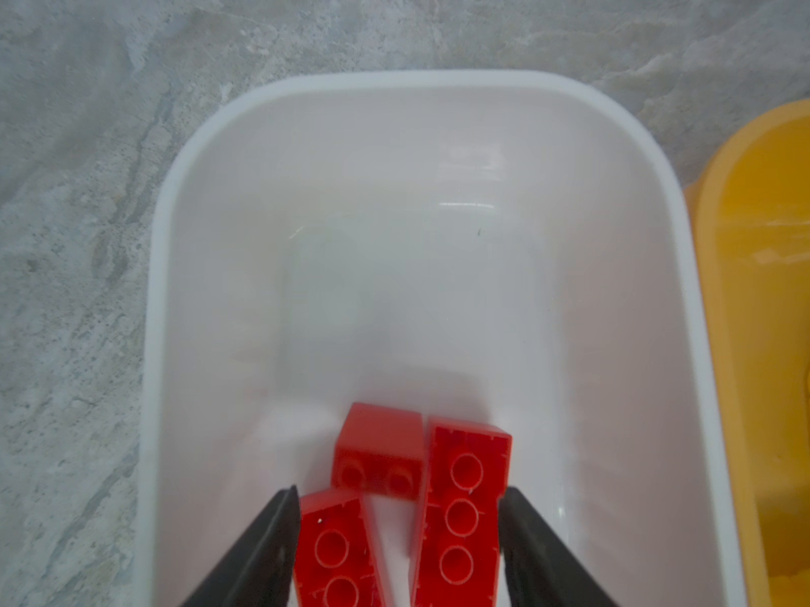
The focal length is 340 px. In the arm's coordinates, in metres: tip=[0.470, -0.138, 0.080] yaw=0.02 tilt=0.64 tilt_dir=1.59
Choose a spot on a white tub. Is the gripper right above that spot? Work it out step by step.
White tub: at (445, 84)
Where the gripper would land: (395, 472)
Error right in the image: about 0.017 m
Error up in the image: about 0.121 m
Image right, in the arm's axes = (cos(yaw), sin(yaw)) = (cos(0.02), sin(0.02)) = (1.000, 0.020)
Image up, in the arm's axes = (-sin(yaw), cos(yaw)) = (-0.020, 1.000)
Move = error right * image right + error up * image up = 0.017 * (1.000, 0.020) + 0.121 * (-0.020, 1.000) = (0.015, 0.121) m
Target = tip + move = (0.470, -0.138) + (0.015, 0.121) = (0.485, -0.017) m
Distance to move = sqrt(0.015^2 + 0.121^2) = 0.122 m
Lined up (within 0.02 m)? 0.122 >= 0.02, so no
